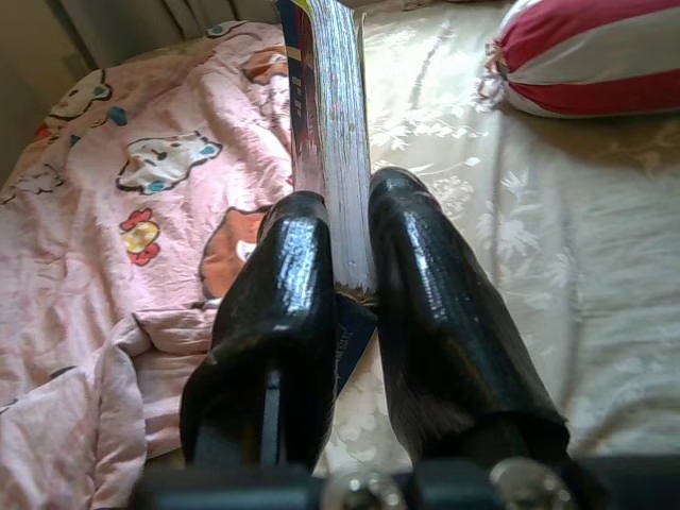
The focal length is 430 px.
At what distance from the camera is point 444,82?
2.791 ft

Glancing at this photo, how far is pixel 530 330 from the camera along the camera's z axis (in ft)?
1.529

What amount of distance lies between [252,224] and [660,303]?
0.521 m

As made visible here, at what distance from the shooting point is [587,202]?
0.579 m

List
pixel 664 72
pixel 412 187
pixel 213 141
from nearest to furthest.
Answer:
pixel 412 187
pixel 664 72
pixel 213 141

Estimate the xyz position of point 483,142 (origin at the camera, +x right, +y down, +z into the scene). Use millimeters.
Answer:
(246, -178, 699)

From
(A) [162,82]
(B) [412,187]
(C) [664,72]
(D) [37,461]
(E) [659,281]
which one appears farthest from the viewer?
(A) [162,82]

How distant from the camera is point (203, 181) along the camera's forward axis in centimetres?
74.2

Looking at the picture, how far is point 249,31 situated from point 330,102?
109.2cm

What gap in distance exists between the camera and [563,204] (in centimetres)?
58.4

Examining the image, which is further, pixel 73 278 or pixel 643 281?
pixel 73 278

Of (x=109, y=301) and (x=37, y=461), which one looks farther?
(x=109, y=301)

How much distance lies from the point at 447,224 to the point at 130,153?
0.886m

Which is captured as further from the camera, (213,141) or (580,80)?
(213,141)

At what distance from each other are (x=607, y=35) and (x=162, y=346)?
697mm

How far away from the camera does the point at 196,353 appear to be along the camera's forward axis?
1.501ft

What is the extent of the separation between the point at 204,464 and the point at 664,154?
75.8 cm

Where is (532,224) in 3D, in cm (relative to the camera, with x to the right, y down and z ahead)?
(26.6, -3.4, 56.9)

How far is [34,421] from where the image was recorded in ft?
1.380

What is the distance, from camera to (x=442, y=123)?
0.757 metres

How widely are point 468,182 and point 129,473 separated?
22.11 inches

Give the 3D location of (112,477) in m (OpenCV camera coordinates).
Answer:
(-0.207, 0.212, 0.395)

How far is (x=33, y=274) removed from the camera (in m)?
0.643
